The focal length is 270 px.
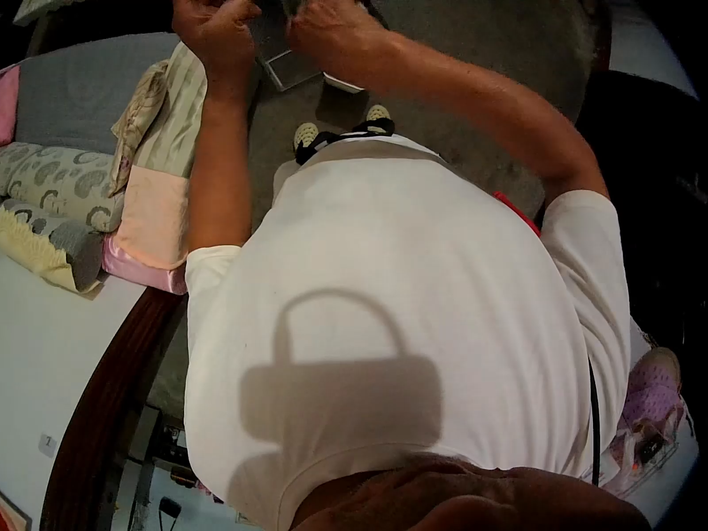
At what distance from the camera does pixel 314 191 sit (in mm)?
257

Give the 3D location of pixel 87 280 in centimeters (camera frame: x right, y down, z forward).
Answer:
(-85.0, 3.9, 56.4)

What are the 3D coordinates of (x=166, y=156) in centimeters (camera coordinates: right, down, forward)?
(-50.4, -31.0, 57.7)

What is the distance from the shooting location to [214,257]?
28.6 centimetres

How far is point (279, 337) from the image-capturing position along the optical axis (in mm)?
173

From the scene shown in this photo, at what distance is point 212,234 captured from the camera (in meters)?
0.28

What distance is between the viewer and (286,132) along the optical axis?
1.13 metres

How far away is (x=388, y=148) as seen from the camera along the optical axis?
0.31m

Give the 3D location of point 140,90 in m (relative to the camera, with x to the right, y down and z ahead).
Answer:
(-0.554, -0.495, 0.454)

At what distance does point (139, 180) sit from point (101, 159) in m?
0.37

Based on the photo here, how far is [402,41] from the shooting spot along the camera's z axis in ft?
0.59

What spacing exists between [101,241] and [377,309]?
37.94 inches

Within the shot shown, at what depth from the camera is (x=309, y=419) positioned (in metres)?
0.14

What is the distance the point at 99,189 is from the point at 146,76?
0.39 meters

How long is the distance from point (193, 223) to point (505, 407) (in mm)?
333

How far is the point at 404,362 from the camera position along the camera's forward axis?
13.8 cm
